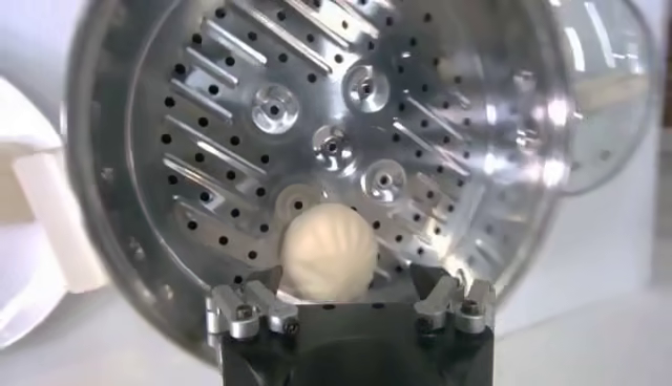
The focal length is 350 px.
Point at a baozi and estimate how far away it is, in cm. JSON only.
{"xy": [328, 251], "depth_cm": 23.7}
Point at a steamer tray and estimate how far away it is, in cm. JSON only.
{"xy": [316, 106], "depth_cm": 25.8}
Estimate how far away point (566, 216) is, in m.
0.535
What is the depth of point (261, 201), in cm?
26.0
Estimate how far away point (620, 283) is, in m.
0.590
